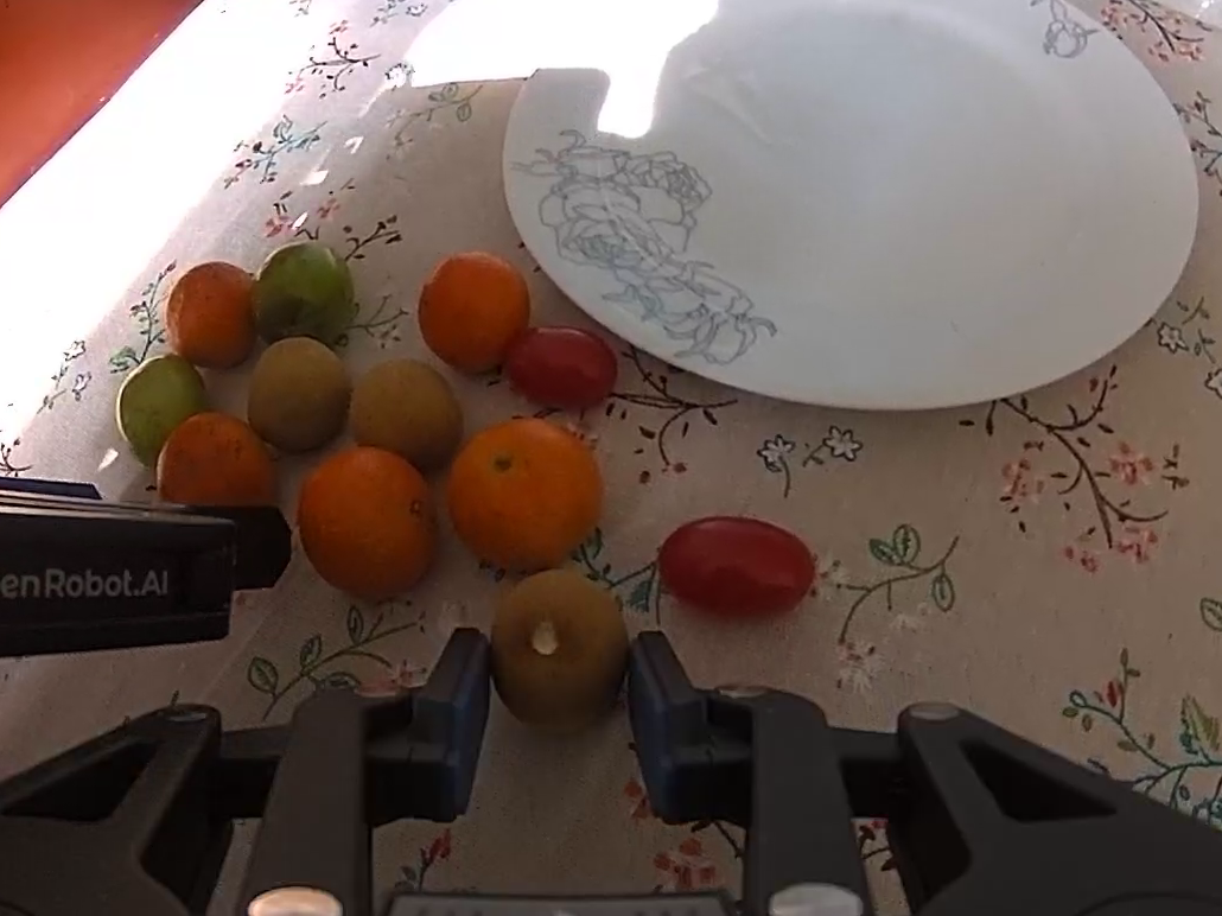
What's the z-distance of the small round brown-green fruit at (562, 640) from the camera, in mm?
~140 mm
What's the z-distance of the big white plate from the camera, in mm?
~230 mm
What's the z-distance of the kiwi at (403, 409) from the camera, in mm?
~203 mm
What's the z-distance of the red tomato at (727, 565) from the camera, in mm?
~169 mm
